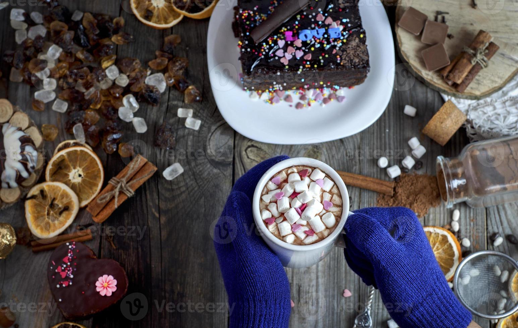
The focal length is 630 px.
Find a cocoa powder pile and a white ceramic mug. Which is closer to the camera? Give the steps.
Cocoa powder pile: at (413, 194), depth ≈ 69.4 cm
White ceramic mug: at (299, 250), depth ≈ 51.2 cm
Comparison: 51.2 < 69.4
Closer to the camera: white ceramic mug
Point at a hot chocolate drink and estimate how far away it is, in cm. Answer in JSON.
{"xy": [301, 205], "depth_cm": 51.5}
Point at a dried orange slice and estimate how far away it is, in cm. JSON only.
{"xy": [77, 172], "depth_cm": 69.9}
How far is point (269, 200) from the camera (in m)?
0.524
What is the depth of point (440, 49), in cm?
68.6
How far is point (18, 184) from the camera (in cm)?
69.4
